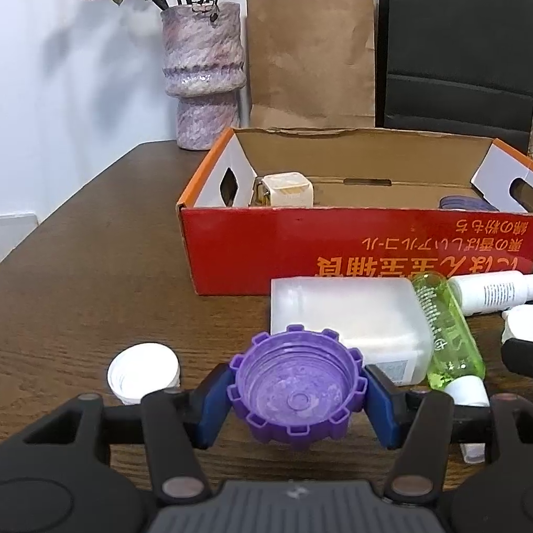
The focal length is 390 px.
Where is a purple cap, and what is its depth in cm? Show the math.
Position in the image: (297, 394)
Endpoints: (234, 376), (364, 397)
Apparent size = √((364 - 234)² + (397 - 376)²) = 132 px
Physical size ≈ 4.9 cm
Distance from the camera = focal length · physical size / apparent size = 390 · 4.9 / 132 = 14.5 cm
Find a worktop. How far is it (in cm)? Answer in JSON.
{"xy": [56, 294], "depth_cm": 28.4}
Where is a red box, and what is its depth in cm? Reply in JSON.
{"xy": [386, 242], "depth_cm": 25.3}
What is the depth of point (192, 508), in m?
0.05
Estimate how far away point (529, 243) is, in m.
0.26
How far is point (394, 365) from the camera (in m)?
0.19
